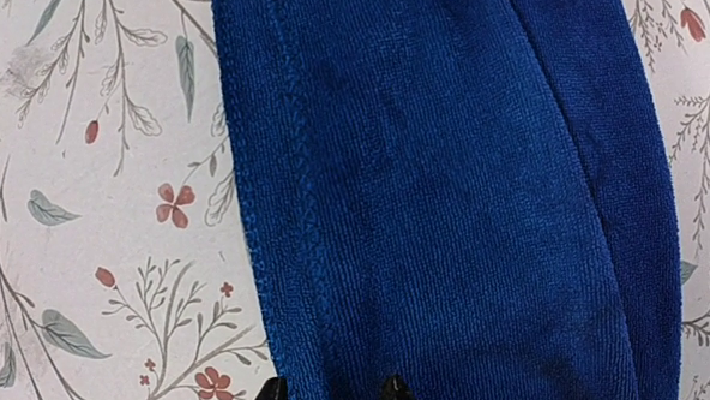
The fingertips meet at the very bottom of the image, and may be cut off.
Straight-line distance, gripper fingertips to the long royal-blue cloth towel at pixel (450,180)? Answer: 65 millimeters.
